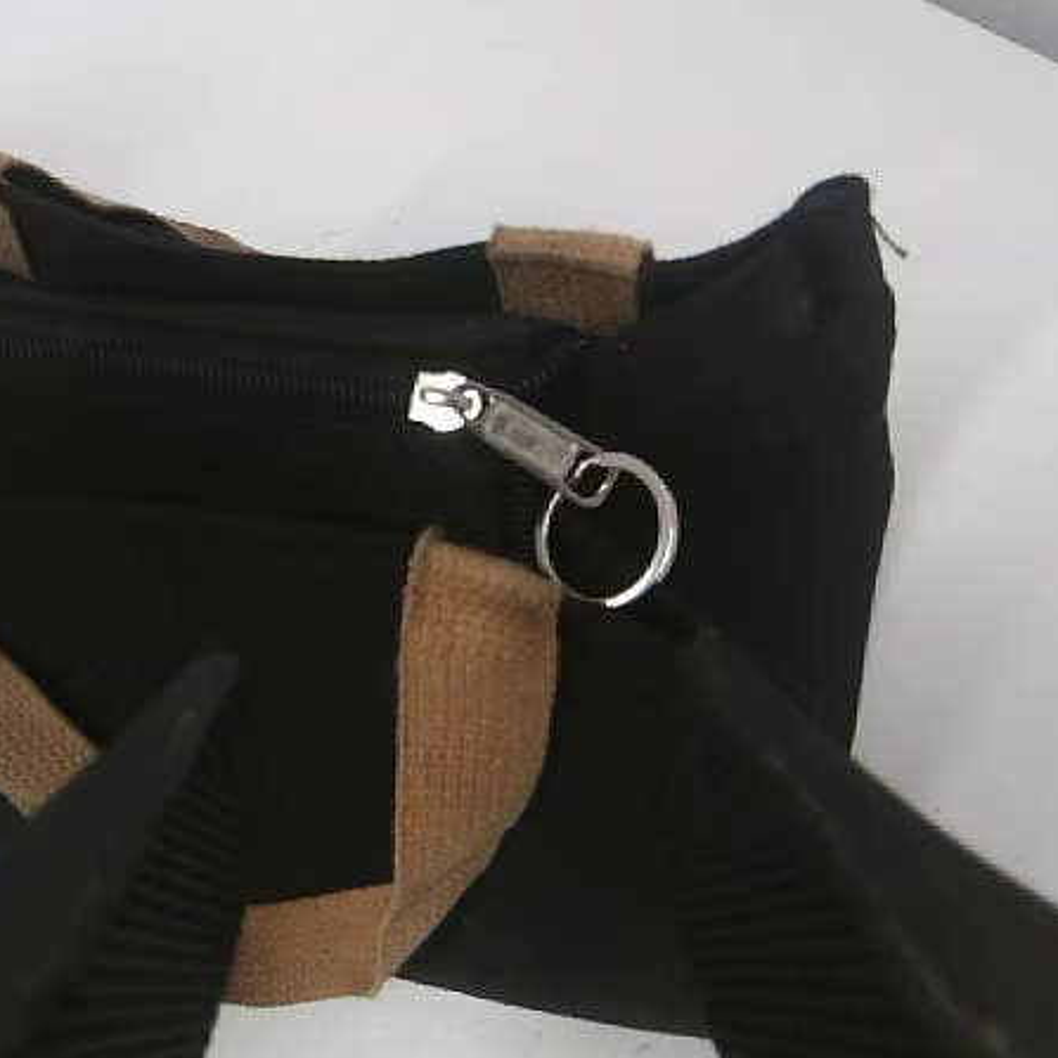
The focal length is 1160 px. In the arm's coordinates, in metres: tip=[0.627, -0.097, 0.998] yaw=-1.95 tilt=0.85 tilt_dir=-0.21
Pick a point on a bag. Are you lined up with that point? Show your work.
Bag: at (183, 405)
Going straight down, the gripper lands at: (541, 846)
Error right in the picture ≈ -0.044 m
Error up in the picture ≈ 0.057 m
Picture right, in the arm's axes = (cos(yaw), sin(yaw)) = (cos(-1.95), sin(-1.95)) = (-0.370, -0.929)
Picture up, in the arm's axes = (-sin(yaw), cos(yaw)) = (0.929, -0.370)
Move = error right * picture right + error up * picture up = -0.044 * (-0.370, -0.929) + 0.057 * (0.929, -0.370) = (0.069, 0.020) m
Target = tip + move = (0.627, -0.097) + (0.069, 0.020) = (0.696, -0.077) m
Length of the move = sqrt(0.069^2 + 0.020^2) = 0.072 m
Lined up (within 0.02 m)? 0.072 >= 0.02, so no
